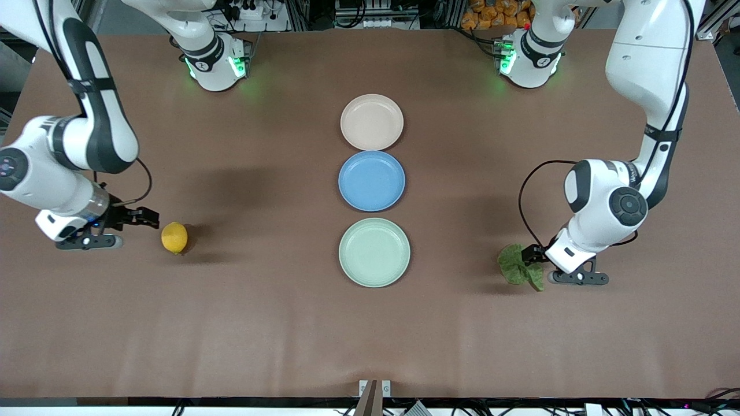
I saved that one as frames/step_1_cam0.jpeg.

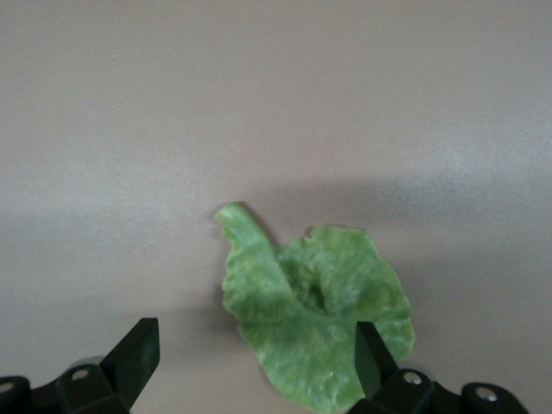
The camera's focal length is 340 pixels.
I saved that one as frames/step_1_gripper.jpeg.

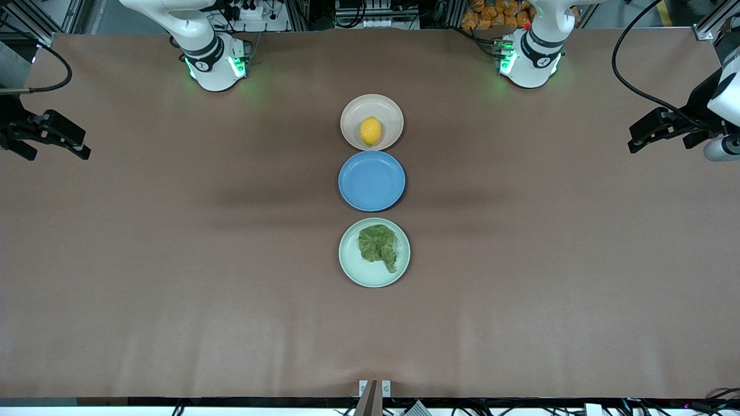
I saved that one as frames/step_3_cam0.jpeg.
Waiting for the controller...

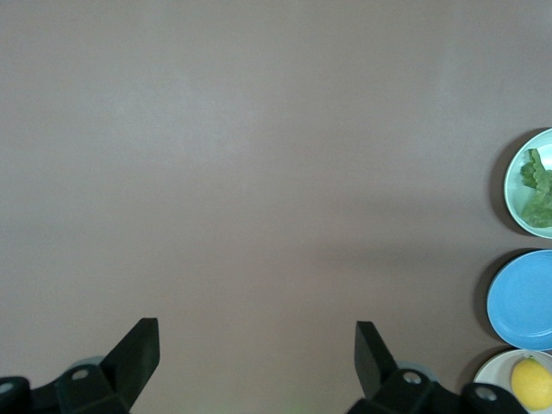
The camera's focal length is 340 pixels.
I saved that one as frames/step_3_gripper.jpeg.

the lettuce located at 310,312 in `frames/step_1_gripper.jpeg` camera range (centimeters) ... 21.0
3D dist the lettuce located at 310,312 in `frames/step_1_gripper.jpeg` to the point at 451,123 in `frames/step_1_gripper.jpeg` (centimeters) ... 15.2
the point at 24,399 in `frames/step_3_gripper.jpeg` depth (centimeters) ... 9.9
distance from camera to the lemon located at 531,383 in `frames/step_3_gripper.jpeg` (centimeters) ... 63.5
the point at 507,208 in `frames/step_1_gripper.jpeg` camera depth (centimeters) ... 21.9
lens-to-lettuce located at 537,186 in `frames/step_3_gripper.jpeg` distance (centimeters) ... 59.5
